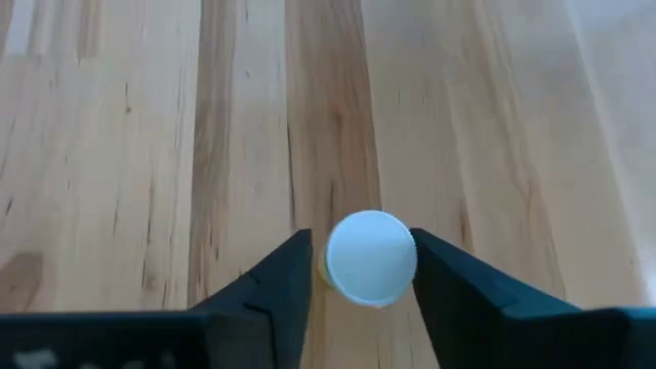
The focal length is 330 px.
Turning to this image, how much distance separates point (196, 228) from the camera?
145 millimetres

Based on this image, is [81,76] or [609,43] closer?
[81,76]

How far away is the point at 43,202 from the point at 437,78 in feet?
0.643

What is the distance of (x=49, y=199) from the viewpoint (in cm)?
14.0

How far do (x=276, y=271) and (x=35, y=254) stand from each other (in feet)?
0.410

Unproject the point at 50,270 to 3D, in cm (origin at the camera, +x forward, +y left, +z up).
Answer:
(13.3, 11.6, -3.4)

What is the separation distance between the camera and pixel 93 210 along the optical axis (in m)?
0.141

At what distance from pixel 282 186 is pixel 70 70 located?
0.378ft

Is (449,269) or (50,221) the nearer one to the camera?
(449,269)

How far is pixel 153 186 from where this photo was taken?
14.7cm

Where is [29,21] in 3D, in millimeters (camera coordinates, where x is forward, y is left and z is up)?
(159, 148, 79)

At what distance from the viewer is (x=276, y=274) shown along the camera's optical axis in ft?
0.237

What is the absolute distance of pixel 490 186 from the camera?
170 mm

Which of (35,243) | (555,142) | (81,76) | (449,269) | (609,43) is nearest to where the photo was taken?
(449,269)

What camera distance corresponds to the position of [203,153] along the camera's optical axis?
154 mm

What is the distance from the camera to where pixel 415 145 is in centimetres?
17.0

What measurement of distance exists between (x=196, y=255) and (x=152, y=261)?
18 mm

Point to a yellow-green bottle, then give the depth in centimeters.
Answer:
[369, 257], 9.2 centimeters
